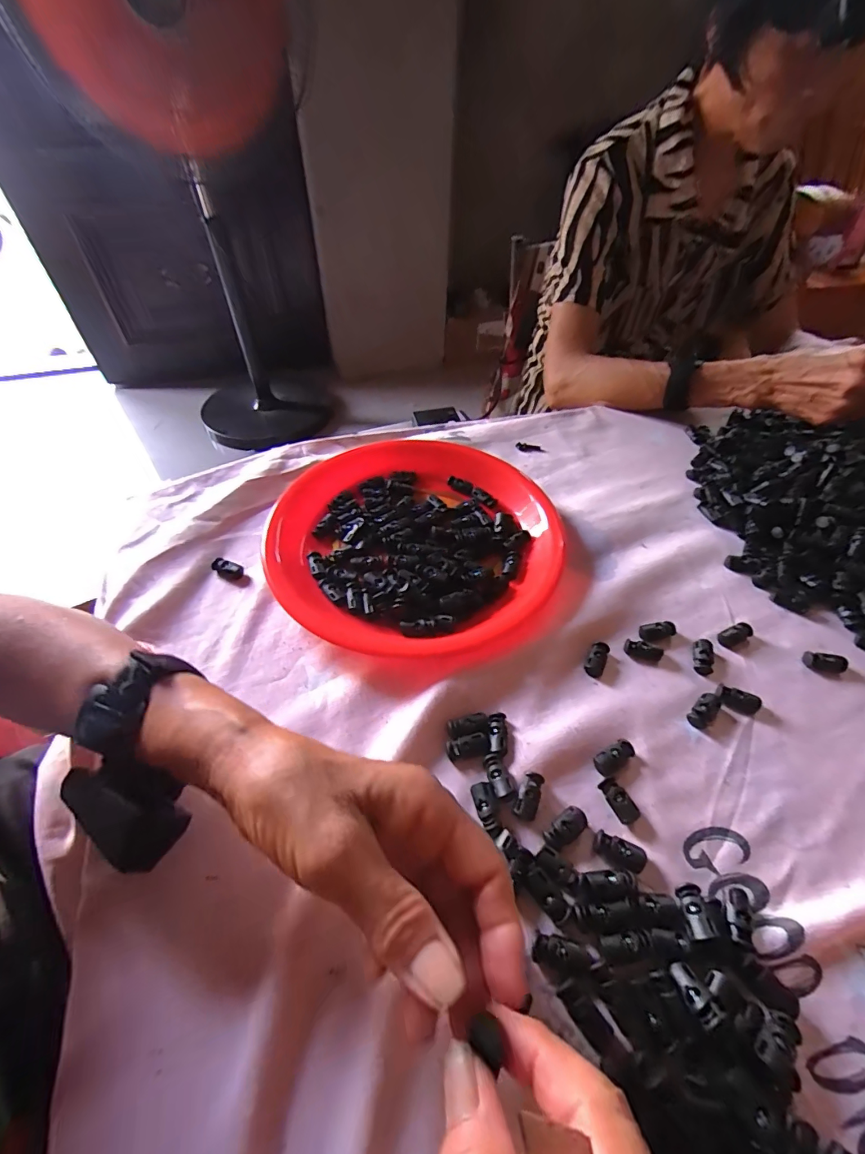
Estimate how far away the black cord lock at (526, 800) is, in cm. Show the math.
Opposite edges: (536, 772), (520, 821)
Actual size ≈ 3.1 cm
Apparent size = √((536 − 520)² + (821 − 772)²) = 52 px
Focal length ≈ 450 px
Depth = focal length × actual size ÷ apparent size = 450 × 3.1 ÷ 52 = 26.8 cm
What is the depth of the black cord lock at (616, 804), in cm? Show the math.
Opposite edges: (605, 779), (634, 823)
Actual size ≈ 3.3 cm
Apparent size = √((634 − 605)² + (823 − 779)²) = 53 px
Depth = focal length × actual size ÷ apparent size = 450 × 3.3 ÷ 53 = 28.0 cm
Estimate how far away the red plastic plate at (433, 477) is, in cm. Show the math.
Opposite edges: (261, 547), (564, 547)
Actual size ≈ 27.8 cm
Apparent size = 564 − 261 = 303 px
Depth = focal length × actual size ÷ apparent size = 450 × 27.8 ÷ 303 = 41.3 cm
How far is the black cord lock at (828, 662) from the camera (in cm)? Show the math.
Opposite edges: (801, 660), (848, 668)
Actual size ≈ 3.7 cm
Apparent size = √((848 − 801)² + (668 − 660)²) = 48 px
Depth = focal length × actual size ÷ apparent size = 450 × 3.7 ÷ 48 = 34.7 cm
